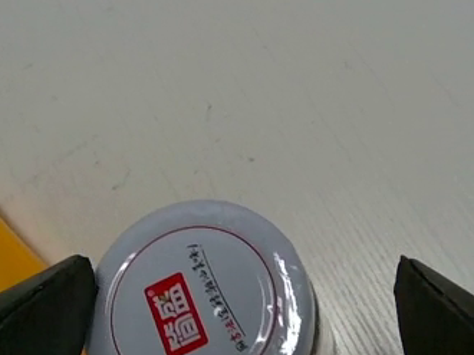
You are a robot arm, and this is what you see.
- How close are the fingertips to the white-lidded jar near (211,342), distance-wise? A rough figure will do. Spell it out.
- Two centimetres.
